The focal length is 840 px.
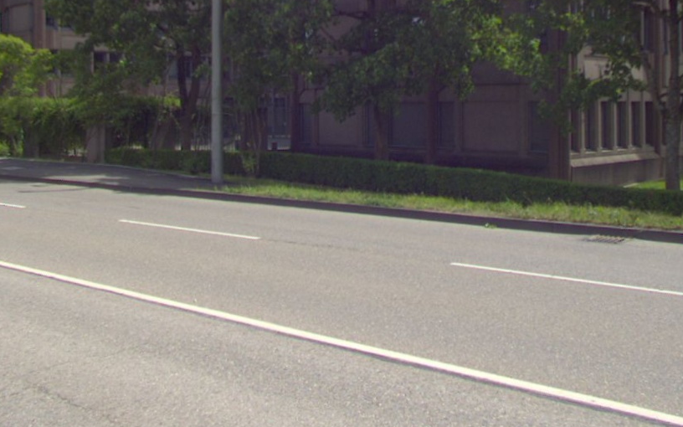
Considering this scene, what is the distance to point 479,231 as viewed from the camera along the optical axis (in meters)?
11.9

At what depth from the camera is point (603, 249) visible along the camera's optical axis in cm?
997

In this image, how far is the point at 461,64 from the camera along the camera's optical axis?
23.9 meters

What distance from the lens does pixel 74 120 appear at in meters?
30.0

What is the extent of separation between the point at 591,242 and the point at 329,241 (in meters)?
3.27

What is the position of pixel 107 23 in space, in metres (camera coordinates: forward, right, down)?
(23.42, -6.70, -5.30)

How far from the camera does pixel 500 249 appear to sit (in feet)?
33.1

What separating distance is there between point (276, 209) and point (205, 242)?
14.2 ft

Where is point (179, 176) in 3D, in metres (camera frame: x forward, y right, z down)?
(22.34, -4.32, -0.97)

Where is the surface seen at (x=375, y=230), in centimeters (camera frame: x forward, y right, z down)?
(1183, 48, 22)

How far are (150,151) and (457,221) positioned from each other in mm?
20567

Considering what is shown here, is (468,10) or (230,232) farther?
(468,10)

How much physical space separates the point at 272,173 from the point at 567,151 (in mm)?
10073

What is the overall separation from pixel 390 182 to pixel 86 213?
9.05 meters

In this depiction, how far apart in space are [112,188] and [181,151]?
36.1 ft

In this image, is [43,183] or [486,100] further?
[486,100]

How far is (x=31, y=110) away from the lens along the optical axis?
32.1m

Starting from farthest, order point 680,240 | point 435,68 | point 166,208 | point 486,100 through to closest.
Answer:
point 486,100
point 435,68
point 166,208
point 680,240

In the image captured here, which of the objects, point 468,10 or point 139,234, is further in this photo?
point 468,10

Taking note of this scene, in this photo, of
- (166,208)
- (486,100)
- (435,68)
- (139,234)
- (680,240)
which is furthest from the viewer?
(486,100)

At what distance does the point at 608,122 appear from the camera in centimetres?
3014

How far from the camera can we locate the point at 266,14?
19420mm

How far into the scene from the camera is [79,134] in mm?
30873
